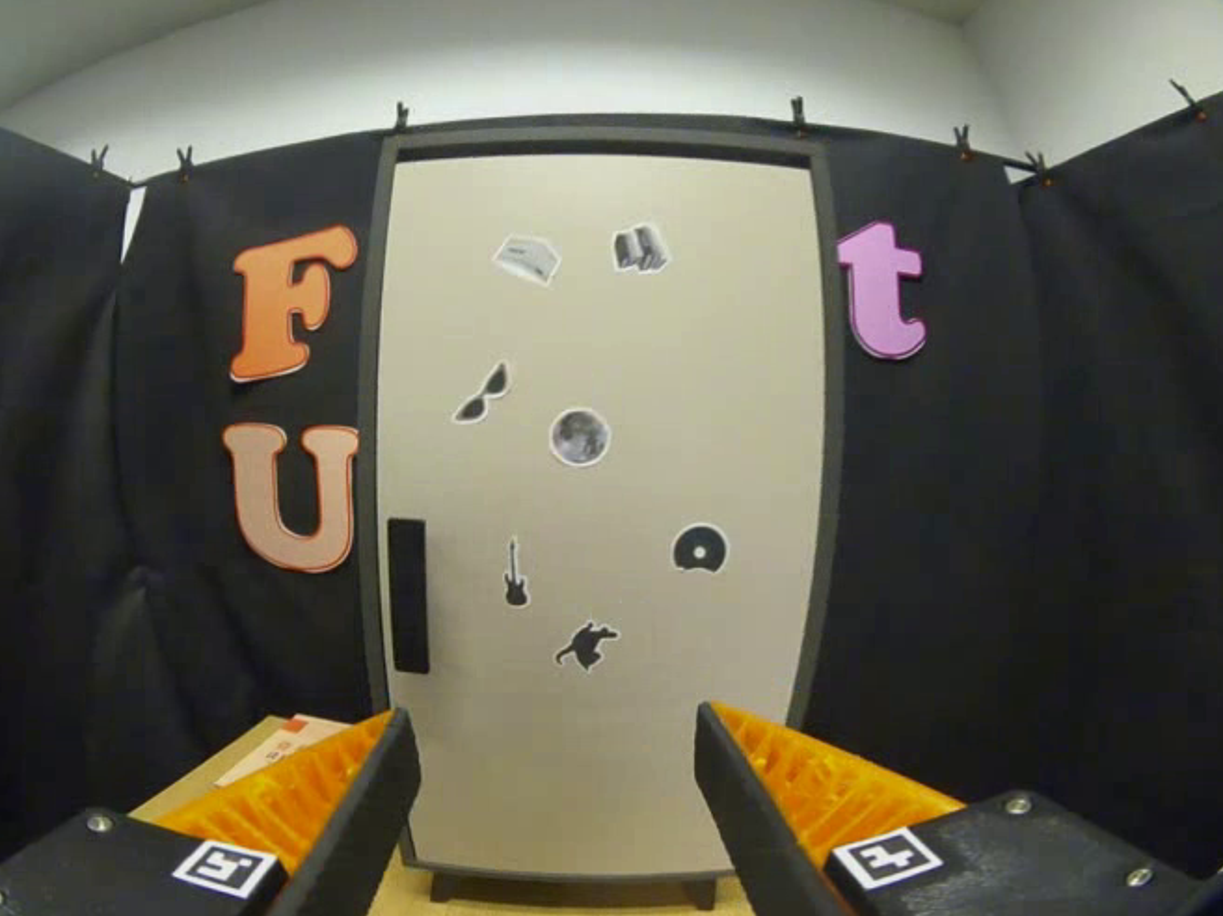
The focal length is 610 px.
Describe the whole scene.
A gripper with black and orange fingers faces a closed, pale cabinet with a dark frame and several black-and-white stickers on its door. Black fabric hangs around it, with orange and pinkish letters on the left and a purple letter on the right. A white wall shows above the fabric.
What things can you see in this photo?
A pale cabinet door with a handle and stickers, large cut-out letters, dark curtains held by clips, a few flat items at the lower left, and two gripper fingers.
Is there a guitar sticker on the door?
Yes, there is.
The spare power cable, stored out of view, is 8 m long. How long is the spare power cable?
8 m
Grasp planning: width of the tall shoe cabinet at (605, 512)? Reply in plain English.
The true width of the tall shoe cabinet at (605, 512) is 33.4 centimeters.
